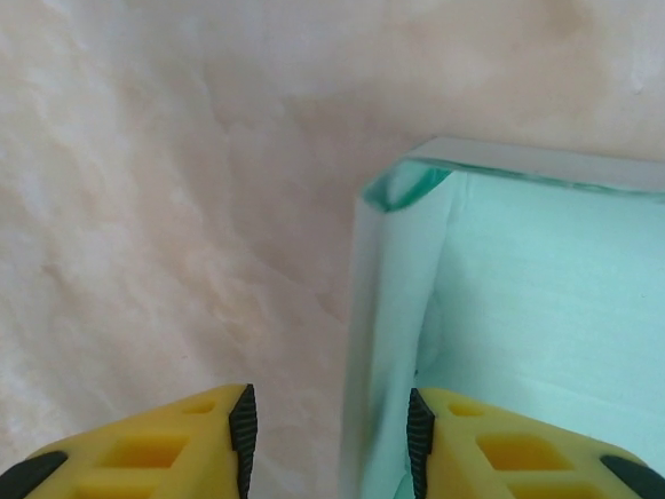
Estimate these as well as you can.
(1) What is the depth value of the box floor at x=565, y=299? Round it. Write numbers in words.
Solution: Ten centimetres.
(2) Between pixel x=18, y=323 and pixel x=311, y=150, what's closest to the camera?
Solution: Pixel x=311, y=150.
(3) Tell me the distance from the viewpoint to pixel x=324, y=261. Round it. Write numbers in words.
Solution: Twelve centimetres.
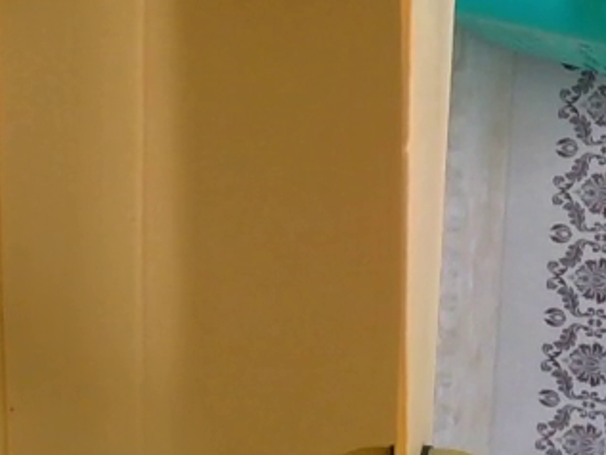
(4) What is the depth value of the box wall at x=173, y=163? Round it. Write numbers in words.
Solution: Fifteen centimetres.
(5) Between pixel x=471, y=109 and pixel x=255, y=113, what's closest to the camera?
Solution: Pixel x=255, y=113.
(6) Tell me the distance from the viewpoint to pixel x=316, y=429. Round it. Write numbers in words.
Solution: Thirteen centimetres.
